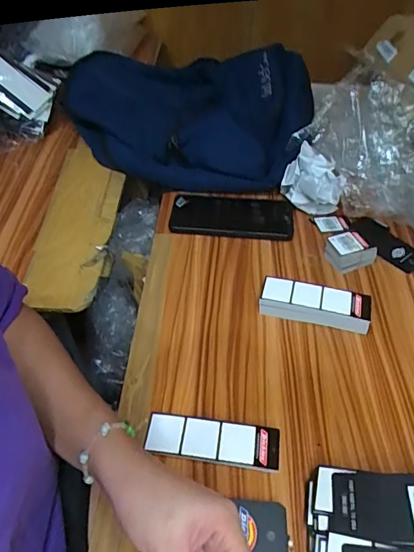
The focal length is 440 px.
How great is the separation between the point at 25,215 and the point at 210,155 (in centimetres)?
29.0

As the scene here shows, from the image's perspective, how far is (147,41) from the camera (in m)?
1.036

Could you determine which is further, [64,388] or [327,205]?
[327,205]

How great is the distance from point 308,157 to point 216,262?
199 mm

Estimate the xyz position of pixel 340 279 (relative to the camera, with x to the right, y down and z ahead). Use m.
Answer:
(0.167, 0.004, 0.551)

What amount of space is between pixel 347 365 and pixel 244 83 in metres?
0.459

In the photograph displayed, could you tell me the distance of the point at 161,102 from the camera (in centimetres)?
84.8

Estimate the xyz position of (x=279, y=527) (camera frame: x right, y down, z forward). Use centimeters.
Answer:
(5.9, 20.4, 35.7)

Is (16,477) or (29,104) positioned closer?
(16,477)

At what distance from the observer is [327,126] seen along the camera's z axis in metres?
0.626

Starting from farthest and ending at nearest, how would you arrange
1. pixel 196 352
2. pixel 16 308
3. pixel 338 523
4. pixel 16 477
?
1. pixel 196 352
2. pixel 16 308
3. pixel 338 523
4. pixel 16 477

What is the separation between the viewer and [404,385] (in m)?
0.454

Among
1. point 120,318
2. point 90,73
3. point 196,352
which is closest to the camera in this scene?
point 196,352

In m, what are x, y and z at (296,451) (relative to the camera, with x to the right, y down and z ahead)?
(0.081, 0.159, 0.400)

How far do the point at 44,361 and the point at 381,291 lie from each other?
0.395 metres

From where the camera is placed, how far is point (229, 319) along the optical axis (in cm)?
52.0

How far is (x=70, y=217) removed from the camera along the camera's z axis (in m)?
0.630

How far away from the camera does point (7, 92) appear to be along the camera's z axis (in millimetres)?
749

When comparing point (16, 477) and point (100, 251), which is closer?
point (16, 477)

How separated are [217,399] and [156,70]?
0.719 meters

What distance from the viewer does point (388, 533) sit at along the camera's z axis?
32.2cm

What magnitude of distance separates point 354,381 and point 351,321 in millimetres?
64

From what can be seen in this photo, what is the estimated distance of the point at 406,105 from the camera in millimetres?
563
